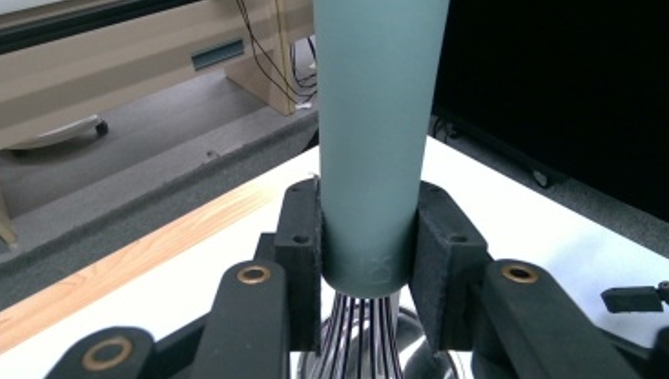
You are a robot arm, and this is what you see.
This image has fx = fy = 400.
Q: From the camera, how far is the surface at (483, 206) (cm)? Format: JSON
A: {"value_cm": 49.5}
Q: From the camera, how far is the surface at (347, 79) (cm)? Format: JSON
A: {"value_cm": 7.6}
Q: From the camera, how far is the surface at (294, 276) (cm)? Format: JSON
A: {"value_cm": 7.8}
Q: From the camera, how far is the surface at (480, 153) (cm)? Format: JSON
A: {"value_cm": 167.2}
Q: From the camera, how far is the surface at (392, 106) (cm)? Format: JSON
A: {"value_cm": 7.7}
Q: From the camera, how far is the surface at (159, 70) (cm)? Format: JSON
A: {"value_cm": 132.7}
